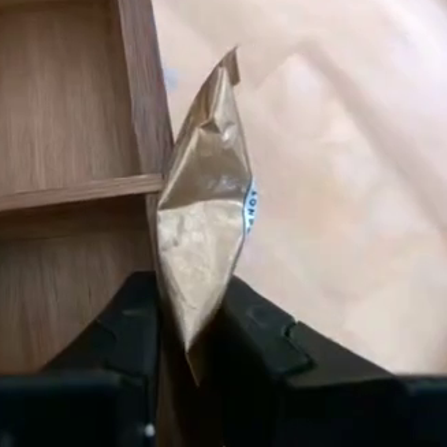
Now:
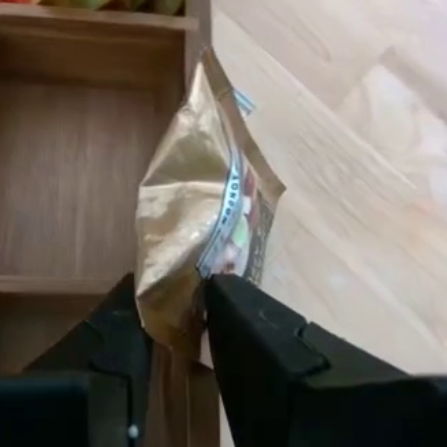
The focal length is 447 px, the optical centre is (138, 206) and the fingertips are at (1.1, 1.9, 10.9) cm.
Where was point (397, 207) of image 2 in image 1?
[304, 186]
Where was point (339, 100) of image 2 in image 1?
[258, 83]
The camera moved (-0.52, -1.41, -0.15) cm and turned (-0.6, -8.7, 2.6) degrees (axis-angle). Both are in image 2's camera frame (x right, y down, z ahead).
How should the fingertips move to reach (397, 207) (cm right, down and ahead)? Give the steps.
In image 1: (304, 186)
Lens distortion: small
Corrected for the turn = (304, 186) rotated by (0.6, 8.7, -2.6) degrees = (385, 170)
Shift in y = 170 - 207 = -37 px
Pixels from centre = 170 - 206 = -36 px
Depth = (focal length × move down - pixels from centre × move ahead) / shift = (447 × (-1.41) - (-36) × (-0.15)) / (-37) = (-630.27 - 5.4) / (-37) = -635.67 / (-37) = 17.2 cm
Right of the camera = (x - centre x) × depth / focal length = (397 - 138) × 17.2 / 447 = 10.0 cm
Down from the camera = (y - centre y) × depth / focal length = (207 - 206) × 17.2 / 447 = 0.0 cm
Offset = (right, down, depth) - fingertips = (10.0, 0.0, 17.2) - (1.1, 1.9, 10.9) = (8.9, -1.9, 6.3) cm
Would closing now pinch that exact spot? no
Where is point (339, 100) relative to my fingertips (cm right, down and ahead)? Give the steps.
In image 1: (258, 83)
Lens distortion: small
Corrected for the turn = (258, 83) rotated by (0.6, 8.7, -2.6) degrees = (329, 64)
Shift in y = 64 - 100 = -36 px
Pixels from centre = 64 - 206 = -142 px
Depth = (focal length × move down - pixels from centre × move ahead) / shift = (447 × (-1.41) - (-142) × (-0.15)) / (-36) = (-630.27 - 21.3) / (-36) = -651.57 / (-36) = 18.1 cm
Right of the camera = (x - centre x) × depth / focal length = (339 - 138) × 18.1 / 447 = 8.1 cm
Down from the camera = (y - centre y) × depth / focal length = (100 - 206) × 18.1 / 447 = -4.3 cm
Offset = (right, down, depth) - fingertips = (8.1, -4.3, 18.1) - (1.1, 1.9, 10.9) = (7.0, -6.2, 7.2) cm
Would closing now pinch that exact spot? no
